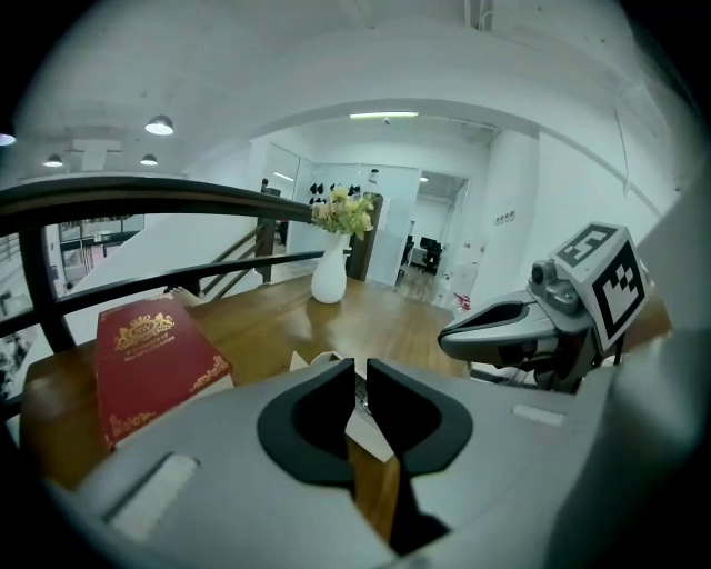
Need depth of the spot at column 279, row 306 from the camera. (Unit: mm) 403
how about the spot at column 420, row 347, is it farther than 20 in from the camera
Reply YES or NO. NO
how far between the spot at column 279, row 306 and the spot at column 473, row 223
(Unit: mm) 3161
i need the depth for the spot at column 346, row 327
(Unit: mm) 383
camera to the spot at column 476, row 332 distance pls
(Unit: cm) 12.5
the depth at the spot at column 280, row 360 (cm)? 24.6
